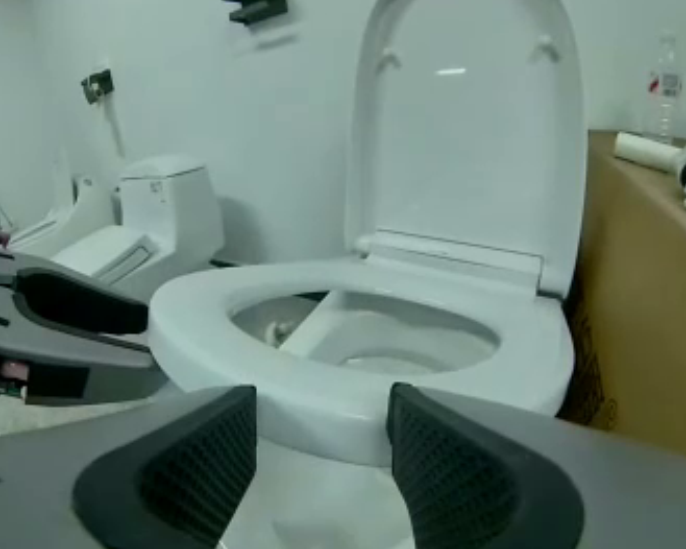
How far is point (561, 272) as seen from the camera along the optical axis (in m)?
0.41

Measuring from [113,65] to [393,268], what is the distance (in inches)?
63.43

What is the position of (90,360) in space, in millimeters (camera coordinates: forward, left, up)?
(121, 116, -43)

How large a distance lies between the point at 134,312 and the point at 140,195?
96.2 cm

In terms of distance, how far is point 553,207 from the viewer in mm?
414

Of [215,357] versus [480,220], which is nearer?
[215,357]

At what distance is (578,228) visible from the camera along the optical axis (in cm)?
37.2

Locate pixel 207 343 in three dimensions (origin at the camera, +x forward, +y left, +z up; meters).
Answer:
(0.141, 0.063, -0.034)

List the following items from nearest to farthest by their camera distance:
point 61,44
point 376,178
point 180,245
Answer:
point 376,178, point 180,245, point 61,44

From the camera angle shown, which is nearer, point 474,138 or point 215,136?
point 474,138

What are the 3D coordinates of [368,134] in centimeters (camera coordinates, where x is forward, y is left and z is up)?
(52.3, -4.6, 24.7)

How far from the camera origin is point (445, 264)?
51.2 cm

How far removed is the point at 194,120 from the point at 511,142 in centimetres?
109.9

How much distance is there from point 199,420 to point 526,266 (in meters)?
0.49

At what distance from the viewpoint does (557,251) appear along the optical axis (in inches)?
16.43

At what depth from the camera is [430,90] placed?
0.45 meters

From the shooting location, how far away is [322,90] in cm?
77.4

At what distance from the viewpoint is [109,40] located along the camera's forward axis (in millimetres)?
1010

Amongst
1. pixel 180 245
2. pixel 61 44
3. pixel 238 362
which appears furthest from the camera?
pixel 61 44

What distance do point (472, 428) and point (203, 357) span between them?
0.11 m

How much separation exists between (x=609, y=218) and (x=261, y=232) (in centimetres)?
106.4

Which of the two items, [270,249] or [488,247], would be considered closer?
[488,247]

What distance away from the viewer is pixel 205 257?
0.99m
